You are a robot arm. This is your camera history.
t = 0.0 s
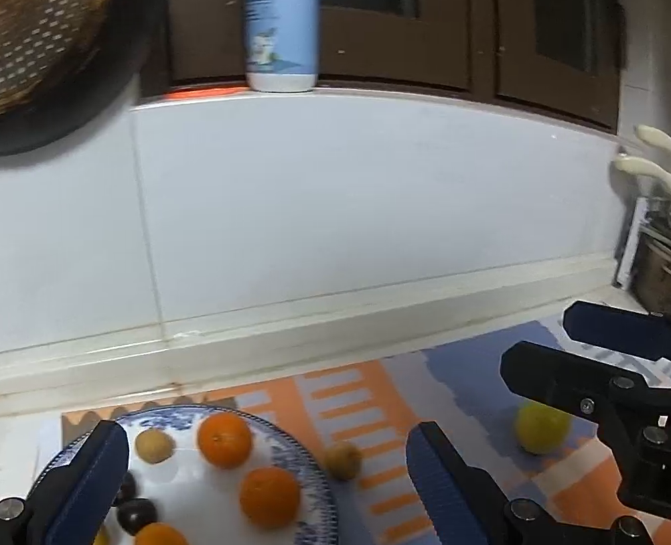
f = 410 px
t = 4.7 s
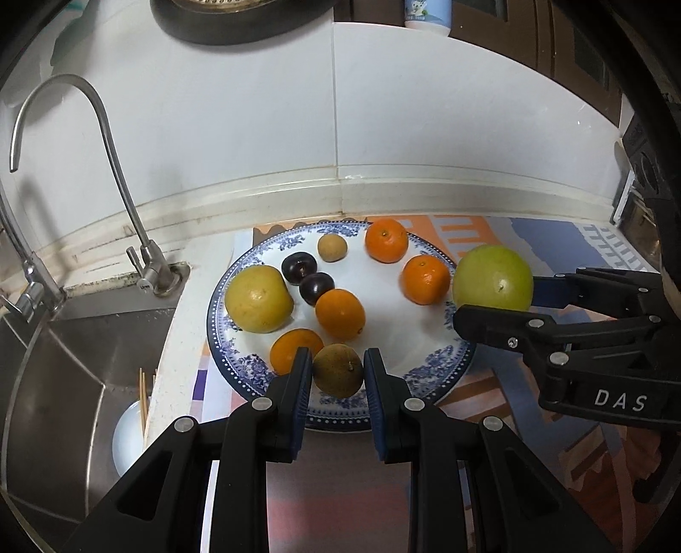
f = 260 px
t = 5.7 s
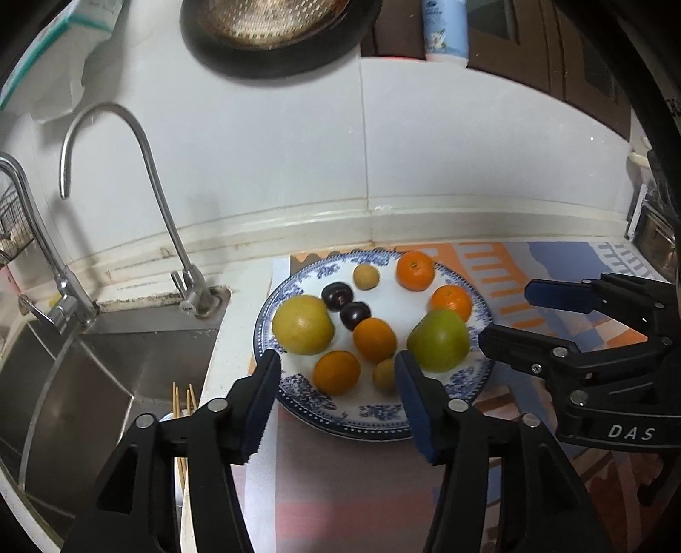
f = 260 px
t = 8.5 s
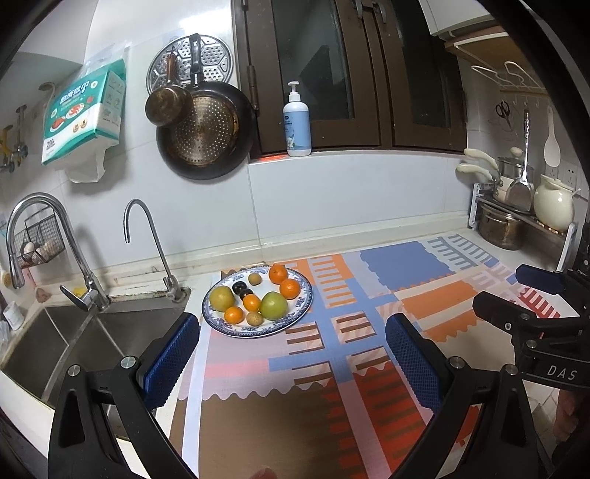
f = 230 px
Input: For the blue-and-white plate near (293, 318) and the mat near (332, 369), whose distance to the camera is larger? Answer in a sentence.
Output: The blue-and-white plate is further.
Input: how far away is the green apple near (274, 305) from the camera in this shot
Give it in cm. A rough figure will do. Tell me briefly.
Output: 37 cm, roughly.
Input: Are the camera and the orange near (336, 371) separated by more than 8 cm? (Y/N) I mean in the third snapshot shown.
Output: Y
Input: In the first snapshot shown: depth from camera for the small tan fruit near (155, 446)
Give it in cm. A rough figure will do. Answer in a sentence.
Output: I'd say 26 cm.
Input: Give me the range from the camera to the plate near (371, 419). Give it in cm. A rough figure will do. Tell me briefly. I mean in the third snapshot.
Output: Estimated at 16 cm.
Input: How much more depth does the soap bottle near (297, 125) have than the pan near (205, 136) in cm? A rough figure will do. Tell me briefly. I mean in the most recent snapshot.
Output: Approximately 6 cm.
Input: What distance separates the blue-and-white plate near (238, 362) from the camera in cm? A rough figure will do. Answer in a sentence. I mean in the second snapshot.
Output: The camera is 16 cm from the blue-and-white plate near (238, 362).
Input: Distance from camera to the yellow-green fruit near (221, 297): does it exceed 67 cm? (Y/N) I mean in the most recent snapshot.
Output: N
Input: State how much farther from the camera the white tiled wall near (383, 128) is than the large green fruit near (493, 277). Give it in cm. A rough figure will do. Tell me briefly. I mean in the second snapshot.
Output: by 15 cm
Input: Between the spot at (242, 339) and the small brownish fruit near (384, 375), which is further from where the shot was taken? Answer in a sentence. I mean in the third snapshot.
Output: The spot at (242, 339) is further away.
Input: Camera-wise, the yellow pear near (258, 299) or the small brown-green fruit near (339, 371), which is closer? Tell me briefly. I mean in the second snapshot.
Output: Closer: the small brown-green fruit
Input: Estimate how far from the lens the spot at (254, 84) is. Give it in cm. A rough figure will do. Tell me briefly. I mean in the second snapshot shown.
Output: Roughly 21 cm from the viewpoint.
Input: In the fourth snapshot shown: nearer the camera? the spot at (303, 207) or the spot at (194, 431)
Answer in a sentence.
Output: The spot at (194, 431) sits closer.
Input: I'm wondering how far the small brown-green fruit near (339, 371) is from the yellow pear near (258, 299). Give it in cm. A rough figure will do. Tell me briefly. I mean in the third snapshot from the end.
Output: 8 cm or so.
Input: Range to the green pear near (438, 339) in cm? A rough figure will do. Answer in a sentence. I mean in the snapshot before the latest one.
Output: Its depth is about 16 cm.
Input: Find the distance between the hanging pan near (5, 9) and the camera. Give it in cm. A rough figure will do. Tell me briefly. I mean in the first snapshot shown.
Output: 15 cm, roughly.
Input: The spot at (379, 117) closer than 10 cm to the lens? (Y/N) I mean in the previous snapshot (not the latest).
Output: N
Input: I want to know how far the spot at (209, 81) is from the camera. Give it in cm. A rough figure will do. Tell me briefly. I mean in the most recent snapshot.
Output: Around 36 cm.
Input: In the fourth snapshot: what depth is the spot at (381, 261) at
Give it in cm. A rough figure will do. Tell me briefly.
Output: Around 52 cm.
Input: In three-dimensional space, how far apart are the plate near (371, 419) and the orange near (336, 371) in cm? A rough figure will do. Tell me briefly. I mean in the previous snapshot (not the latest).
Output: Straight line: 4 cm.
